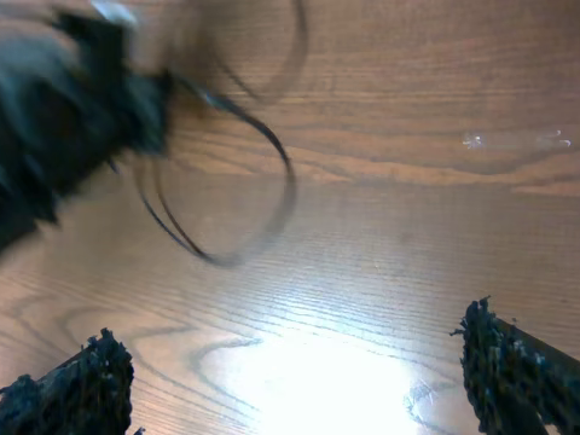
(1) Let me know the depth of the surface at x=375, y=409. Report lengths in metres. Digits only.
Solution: 0.389
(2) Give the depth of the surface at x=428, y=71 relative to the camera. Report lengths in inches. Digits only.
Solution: 14.5
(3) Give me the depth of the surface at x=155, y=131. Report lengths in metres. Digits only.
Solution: 0.360
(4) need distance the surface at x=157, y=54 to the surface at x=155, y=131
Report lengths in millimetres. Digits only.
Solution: 158
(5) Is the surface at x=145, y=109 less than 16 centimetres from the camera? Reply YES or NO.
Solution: NO
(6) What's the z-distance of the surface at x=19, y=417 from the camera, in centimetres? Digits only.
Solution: 6.0
